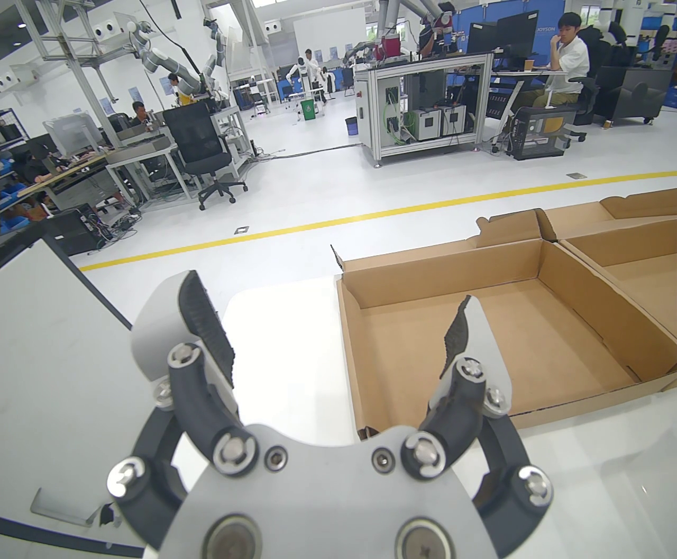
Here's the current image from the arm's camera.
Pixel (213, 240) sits 2.29 meters from the camera.
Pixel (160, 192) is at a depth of 3.65 meters.
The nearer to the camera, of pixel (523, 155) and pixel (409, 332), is pixel (409, 332).
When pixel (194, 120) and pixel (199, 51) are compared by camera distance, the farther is pixel (199, 51).
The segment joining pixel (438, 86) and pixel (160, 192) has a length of 4.02 meters.
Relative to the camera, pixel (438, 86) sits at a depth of 2.90 meters.
